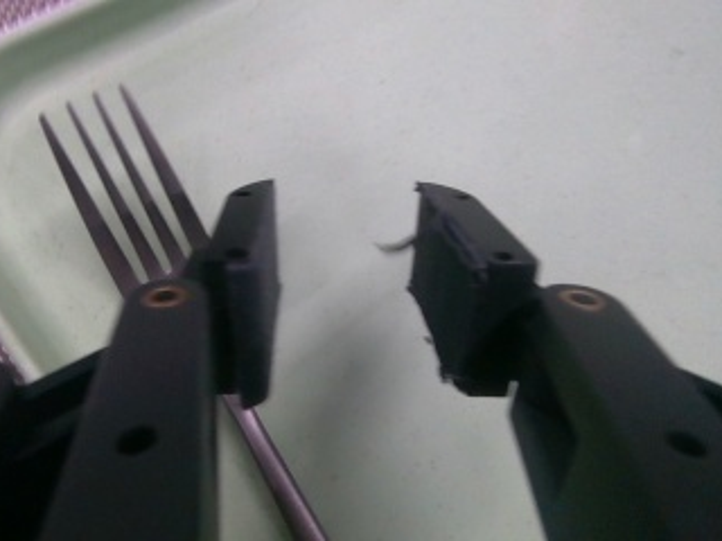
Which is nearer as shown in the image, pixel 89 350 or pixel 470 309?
pixel 470 309

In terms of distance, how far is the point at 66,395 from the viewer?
0.067 m

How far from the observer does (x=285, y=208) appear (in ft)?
0.408

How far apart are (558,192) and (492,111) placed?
31mm

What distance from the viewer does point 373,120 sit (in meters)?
0.136

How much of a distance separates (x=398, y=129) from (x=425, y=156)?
0.035 ft

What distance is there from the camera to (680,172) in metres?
0.166

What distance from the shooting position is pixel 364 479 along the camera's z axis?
0.395ft

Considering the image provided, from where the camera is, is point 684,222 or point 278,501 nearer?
point 278,501

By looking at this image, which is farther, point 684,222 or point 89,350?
point 684,222

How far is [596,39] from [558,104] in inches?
1.14

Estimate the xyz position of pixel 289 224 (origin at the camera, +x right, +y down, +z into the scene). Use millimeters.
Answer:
(-18, -12, 124)

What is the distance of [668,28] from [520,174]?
0.082 meters

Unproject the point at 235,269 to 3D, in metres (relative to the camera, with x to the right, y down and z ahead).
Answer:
(-0.020, 0.000, 0.077)

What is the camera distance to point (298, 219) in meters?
0.125

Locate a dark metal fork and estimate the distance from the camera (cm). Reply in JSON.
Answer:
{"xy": [154, 267], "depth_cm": 11.2}

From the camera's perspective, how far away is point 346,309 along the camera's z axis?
126mm

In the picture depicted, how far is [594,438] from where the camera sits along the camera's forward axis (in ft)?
0.204
